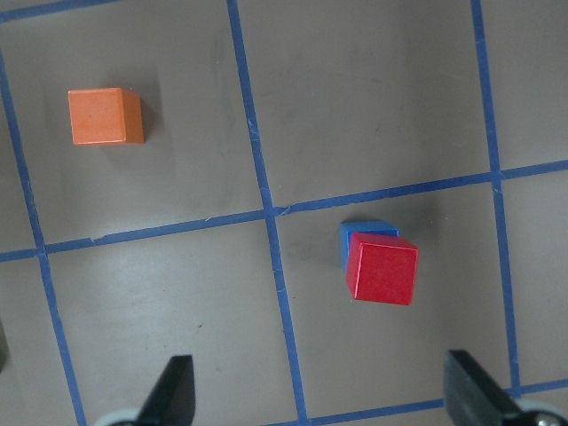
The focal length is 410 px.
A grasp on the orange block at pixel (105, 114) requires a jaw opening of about 6.2 cm.
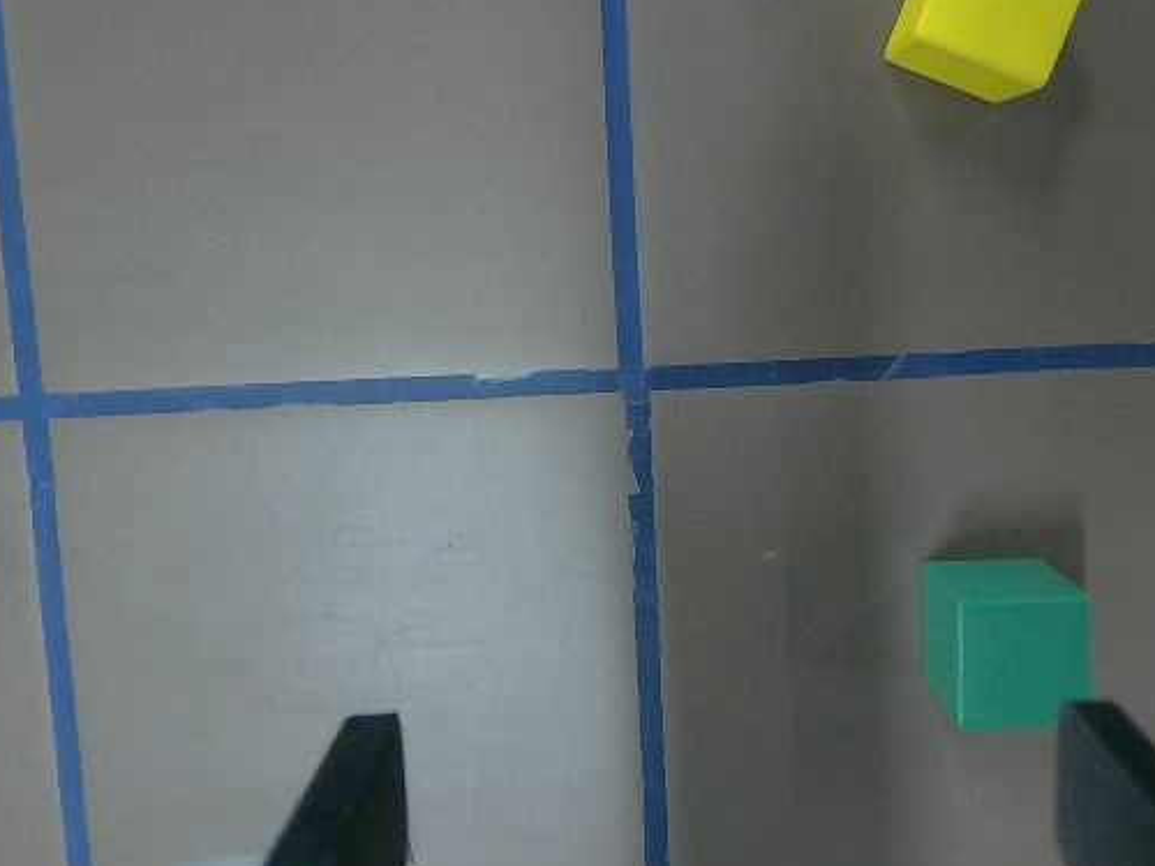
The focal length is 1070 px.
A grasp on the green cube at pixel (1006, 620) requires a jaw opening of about 6.2 cm.
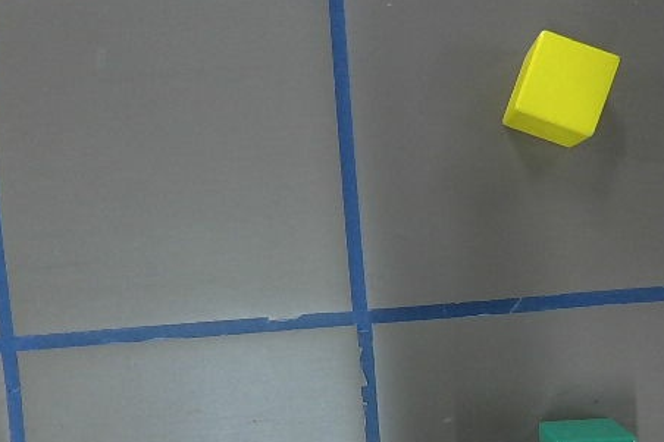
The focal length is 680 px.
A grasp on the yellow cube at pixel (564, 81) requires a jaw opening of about 5.1 cm.
